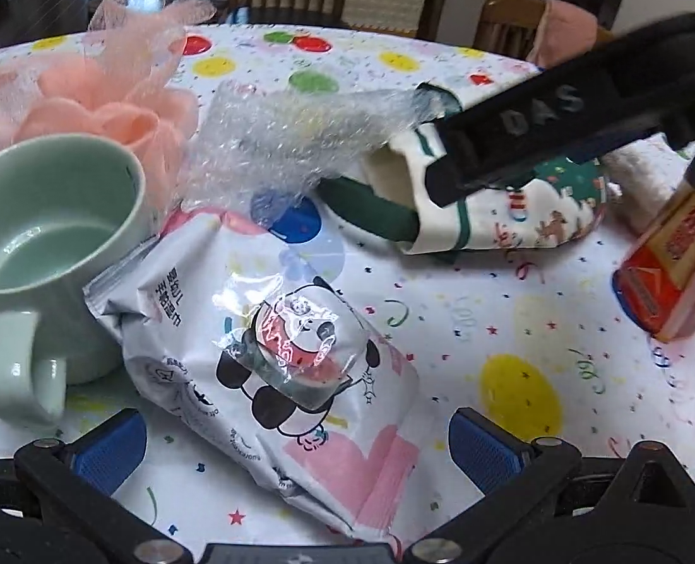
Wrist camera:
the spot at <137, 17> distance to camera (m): 0.177
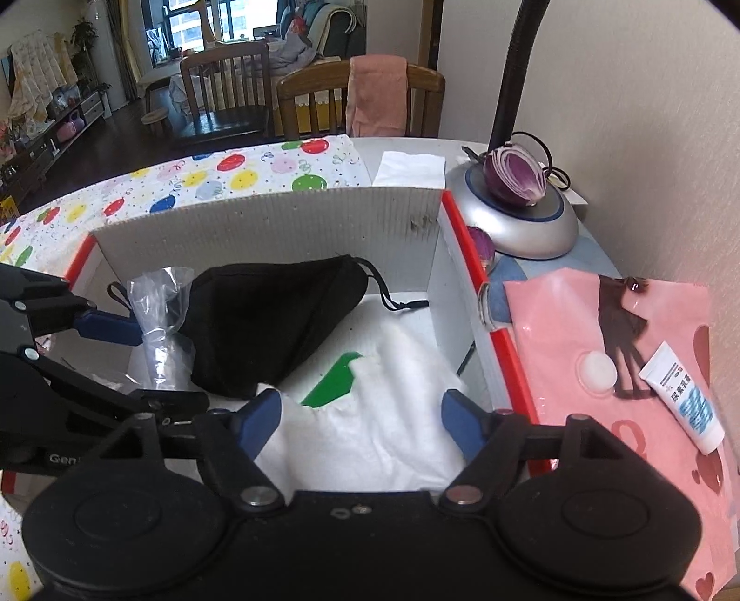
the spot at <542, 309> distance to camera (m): 0.268
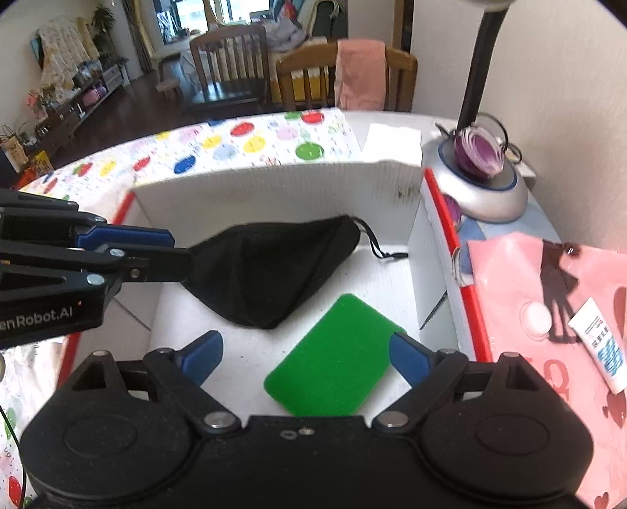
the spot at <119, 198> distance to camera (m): 0.372
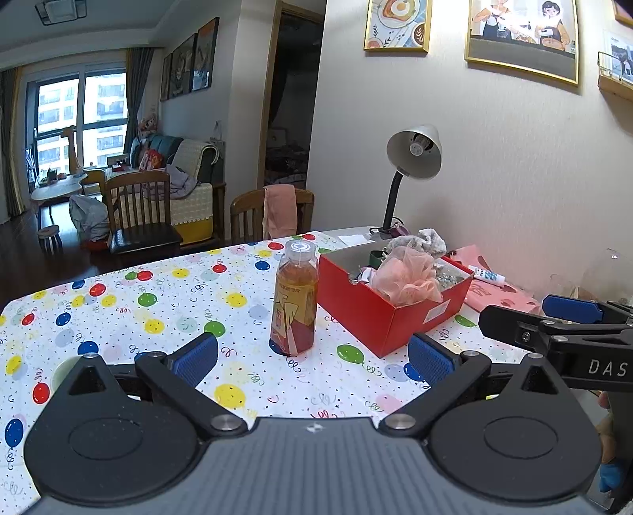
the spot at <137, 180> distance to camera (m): 1.523
